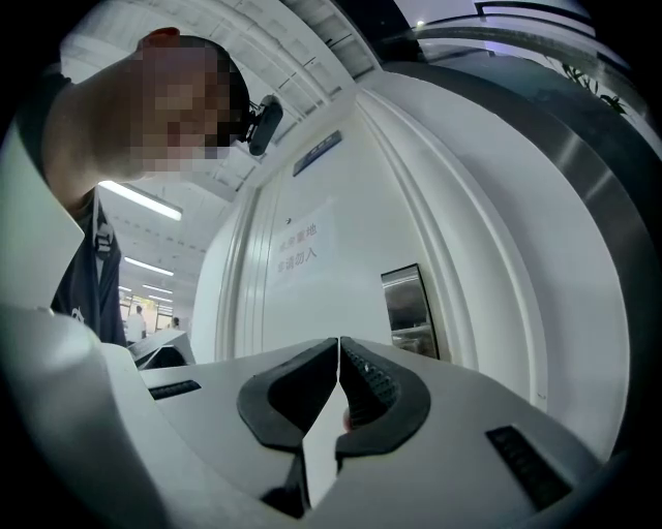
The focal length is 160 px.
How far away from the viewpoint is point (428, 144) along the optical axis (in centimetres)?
23.5

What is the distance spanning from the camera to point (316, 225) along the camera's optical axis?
45.1 centimetres

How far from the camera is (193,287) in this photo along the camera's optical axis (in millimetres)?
2978

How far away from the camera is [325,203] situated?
1.508 feet

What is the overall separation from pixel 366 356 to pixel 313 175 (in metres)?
0.637

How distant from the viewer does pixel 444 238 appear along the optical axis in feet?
0.646

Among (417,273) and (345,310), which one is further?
(345,310)

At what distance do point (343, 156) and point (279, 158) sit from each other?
62.8 cm

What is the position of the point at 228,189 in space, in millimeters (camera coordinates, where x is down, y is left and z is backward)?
(-811, 1162, -1450)

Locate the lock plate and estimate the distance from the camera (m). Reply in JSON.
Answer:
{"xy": [409, 305], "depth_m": 0.232}

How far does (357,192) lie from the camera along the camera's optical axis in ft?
1.280

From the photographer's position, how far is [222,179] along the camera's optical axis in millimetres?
1354

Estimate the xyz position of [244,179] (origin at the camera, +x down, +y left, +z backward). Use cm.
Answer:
(-88.7, 93.8, -141.6)

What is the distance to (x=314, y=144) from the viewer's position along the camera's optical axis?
2.184 feet

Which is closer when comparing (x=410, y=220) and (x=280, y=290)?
(x=410, y=220)

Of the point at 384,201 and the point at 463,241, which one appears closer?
the point at 463,241

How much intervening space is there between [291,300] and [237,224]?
28.03 inches

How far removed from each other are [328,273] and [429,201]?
254 millimetres
